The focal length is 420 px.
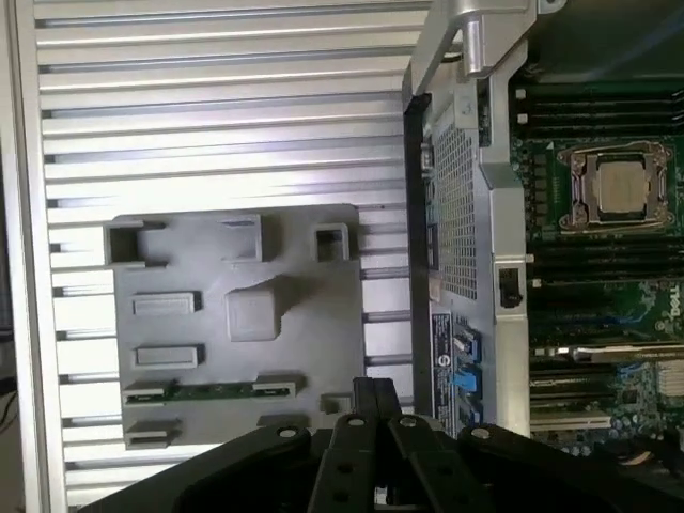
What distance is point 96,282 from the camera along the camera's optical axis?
0.378 m

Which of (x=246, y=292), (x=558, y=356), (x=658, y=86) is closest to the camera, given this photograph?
(x=246, y=292)

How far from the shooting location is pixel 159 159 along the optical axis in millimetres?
377

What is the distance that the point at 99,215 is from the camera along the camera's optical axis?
37.8cm

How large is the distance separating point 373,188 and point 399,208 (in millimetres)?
29

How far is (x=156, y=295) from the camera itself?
0.361 m

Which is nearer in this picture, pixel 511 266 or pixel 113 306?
pixel 511 266

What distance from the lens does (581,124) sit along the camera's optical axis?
1.172ft

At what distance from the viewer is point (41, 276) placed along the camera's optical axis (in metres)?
0.378

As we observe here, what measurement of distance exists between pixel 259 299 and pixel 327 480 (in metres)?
0.159

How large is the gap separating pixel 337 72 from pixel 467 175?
194mm

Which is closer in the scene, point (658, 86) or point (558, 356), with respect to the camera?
point (558, 356)

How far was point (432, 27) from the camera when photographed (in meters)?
0.251

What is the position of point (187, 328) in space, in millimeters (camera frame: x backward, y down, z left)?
(-368, 59, 135)

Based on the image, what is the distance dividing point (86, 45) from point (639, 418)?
0.595 m

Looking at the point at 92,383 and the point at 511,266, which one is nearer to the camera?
the point at 511,266

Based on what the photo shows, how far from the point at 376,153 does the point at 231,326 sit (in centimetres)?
21.6

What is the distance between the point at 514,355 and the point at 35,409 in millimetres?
411

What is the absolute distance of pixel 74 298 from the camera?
377 mm

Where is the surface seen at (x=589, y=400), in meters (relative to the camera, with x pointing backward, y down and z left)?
(-0.360, 0.120, -0.214)

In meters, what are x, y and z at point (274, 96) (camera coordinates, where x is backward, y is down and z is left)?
(-0.377, -0.148, 0.060)

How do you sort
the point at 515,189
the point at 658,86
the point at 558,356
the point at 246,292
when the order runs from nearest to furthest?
1. the point at 515,189
2. the point at 246,292
3. the point at 558,356
4. the point at 658,86

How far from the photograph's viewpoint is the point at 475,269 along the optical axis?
9.32 inches
